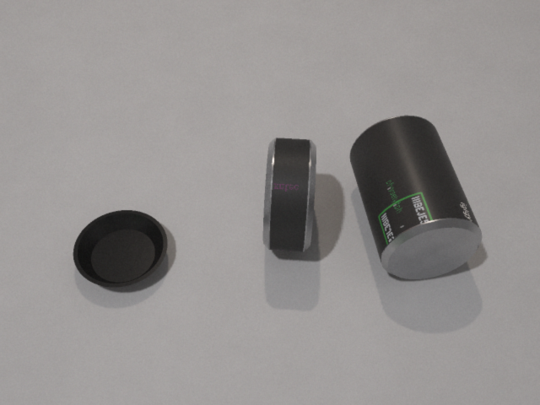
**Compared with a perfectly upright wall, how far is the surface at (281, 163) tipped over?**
82 deg

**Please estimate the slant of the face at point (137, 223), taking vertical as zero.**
35 deg

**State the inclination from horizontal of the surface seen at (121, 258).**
0 deg

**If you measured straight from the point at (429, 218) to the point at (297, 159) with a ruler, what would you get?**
0.10 m

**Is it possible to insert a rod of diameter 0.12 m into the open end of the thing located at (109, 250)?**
Nope

